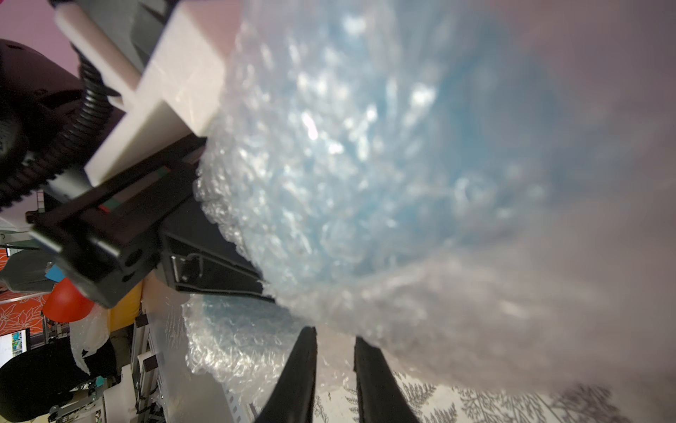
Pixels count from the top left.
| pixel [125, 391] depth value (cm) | 75.6 |
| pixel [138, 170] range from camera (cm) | 10.2 |
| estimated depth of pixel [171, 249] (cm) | 10.3 |
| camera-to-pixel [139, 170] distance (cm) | 10.2 |
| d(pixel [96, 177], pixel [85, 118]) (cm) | 2.5 |
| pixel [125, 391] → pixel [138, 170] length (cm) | 104.2 |
